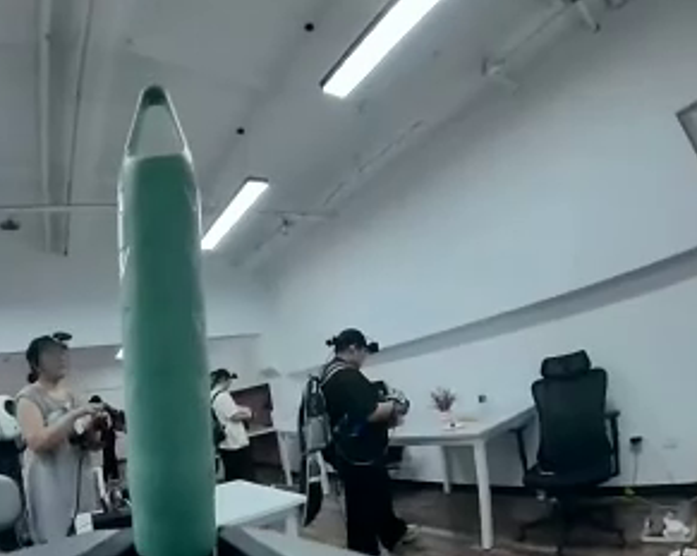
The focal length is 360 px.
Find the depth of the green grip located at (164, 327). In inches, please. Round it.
Roughly 3 inches.
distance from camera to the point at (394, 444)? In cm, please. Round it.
The camera is 256 centimeters from the point at (394, 444).
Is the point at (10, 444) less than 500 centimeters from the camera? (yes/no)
Yes.
